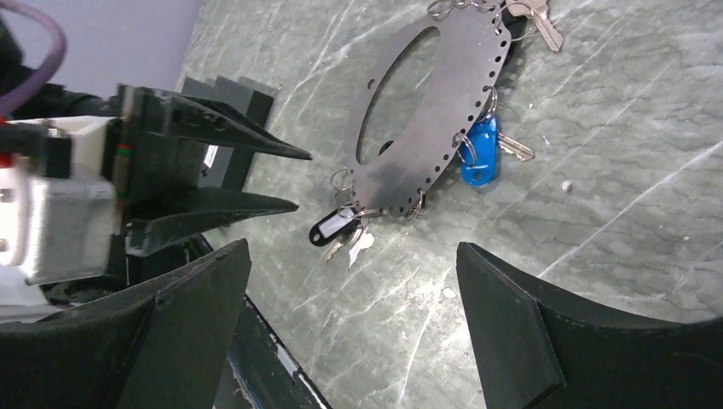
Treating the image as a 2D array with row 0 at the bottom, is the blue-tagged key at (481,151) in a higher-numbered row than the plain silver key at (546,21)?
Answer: no
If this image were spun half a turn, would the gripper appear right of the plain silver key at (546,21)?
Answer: yes
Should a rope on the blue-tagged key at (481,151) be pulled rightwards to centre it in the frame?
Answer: no
